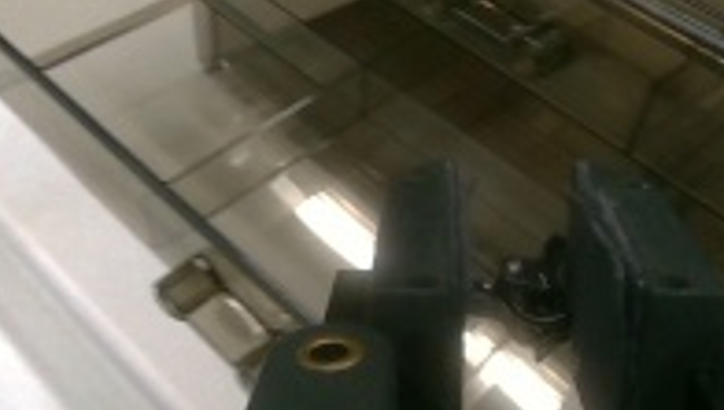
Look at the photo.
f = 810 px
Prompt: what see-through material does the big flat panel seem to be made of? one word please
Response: glass

Prompt: What is the direct line distance between the spot at (223,112) and point (245,264)? Reply in plain English.
Response: Between the spot at (223,112) and point (245,264), the distance is 5.1 in.

Prompt: Depth ordering question: point (670,60) in front of point (278,230) relative to the camera?
Response: Yes

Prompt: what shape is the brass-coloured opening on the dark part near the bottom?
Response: it's round, like a little ring.

Prompt: Depth reading at point (256,105)? Reply in plain English.
Response: The distance between the lens and point (256,105) is 10.7 in.

Prompt: What's the range from the camera to the spot at (223,112)? Reply in plain English.
Response: The camera is separated from the spot at (223,112) by 10.7 in.

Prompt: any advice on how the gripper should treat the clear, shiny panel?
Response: move slowly and touch it gently so it doesn't get scratched or cracked.

